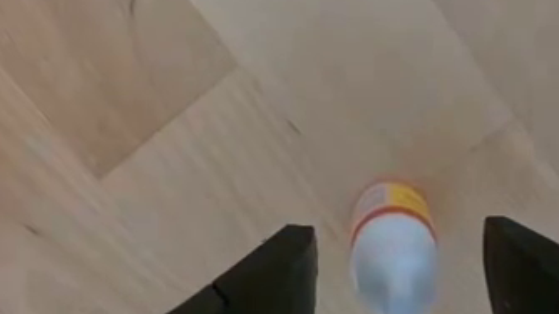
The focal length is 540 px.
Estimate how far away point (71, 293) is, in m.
0.143
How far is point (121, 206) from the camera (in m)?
0.138
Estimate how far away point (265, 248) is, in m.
0.088
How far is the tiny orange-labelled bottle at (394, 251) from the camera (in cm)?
10.8
